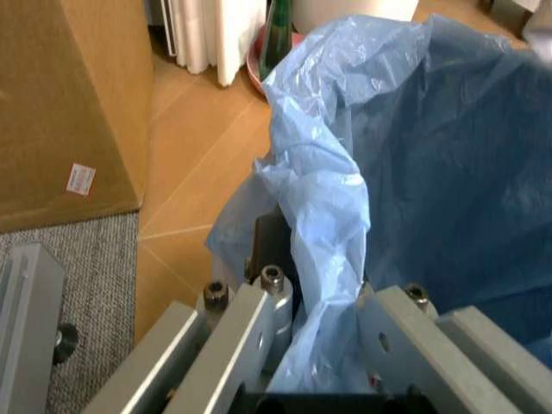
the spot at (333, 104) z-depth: 11 centimetres.
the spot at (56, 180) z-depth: 39 centimetres.
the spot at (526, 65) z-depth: 14 centimetres.
